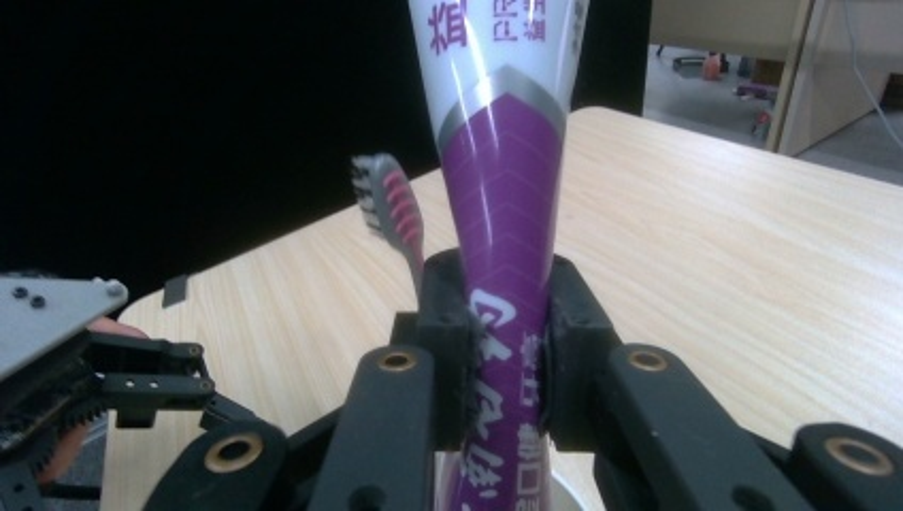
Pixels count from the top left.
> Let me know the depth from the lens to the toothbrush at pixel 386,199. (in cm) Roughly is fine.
approximately 13 centimeters
